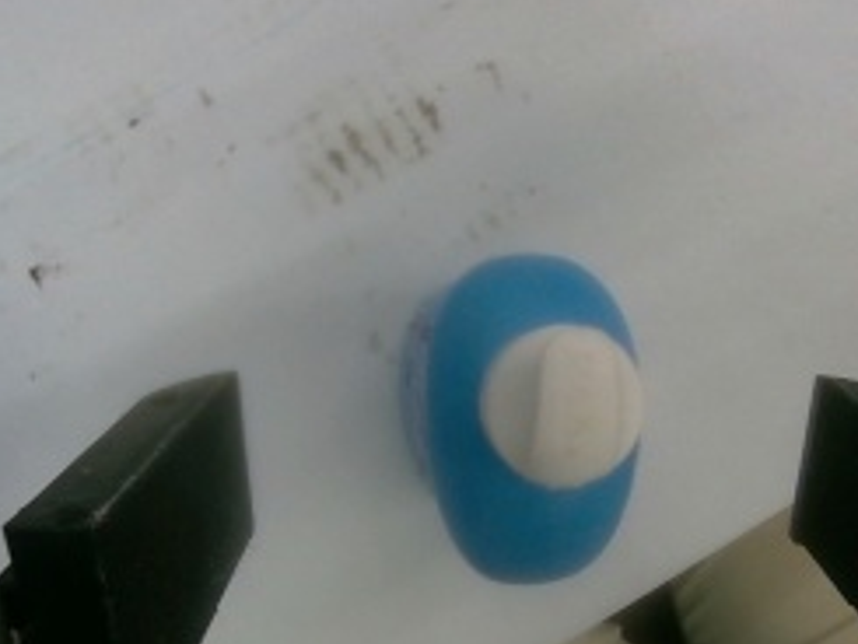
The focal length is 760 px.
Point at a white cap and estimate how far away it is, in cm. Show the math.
Position in the image: (562, 404)
Opposite edges: (506, 347), (620, 461)
Apparent span = √((620 - 506)² + (461 - 347)²) = 161 px
Real span ≈ 3.2 cm
Depth = focal length × real span / apparent span = 760 × 3.2 / 161 = 15.1 cm
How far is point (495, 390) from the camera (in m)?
0.153
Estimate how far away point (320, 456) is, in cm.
33.4
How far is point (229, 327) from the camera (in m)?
0.327
